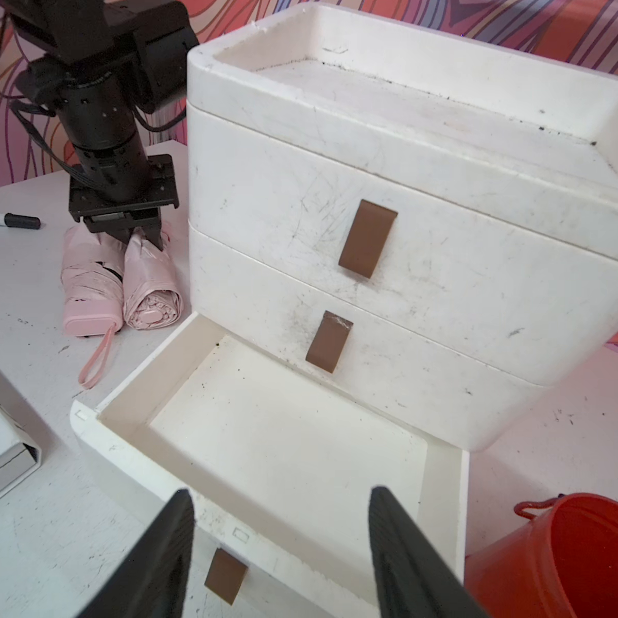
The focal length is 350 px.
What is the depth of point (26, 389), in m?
0.312
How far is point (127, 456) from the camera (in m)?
0.216
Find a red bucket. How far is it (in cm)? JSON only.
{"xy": [587, 563], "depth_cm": 22.6}
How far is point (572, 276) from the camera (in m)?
0.167
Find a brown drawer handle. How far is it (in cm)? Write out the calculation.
Pixel: (375, 220)
Opposite edges: (352, 271), (379, 206)
Apparent span = sqrt((379 - 352)^2 + (271 - 206)^2) = 70 px
True span ≈ 3.7 cm
Depth = focal length * true span / apparent span = 350 * 3.7 / 70 = 18.5 cm
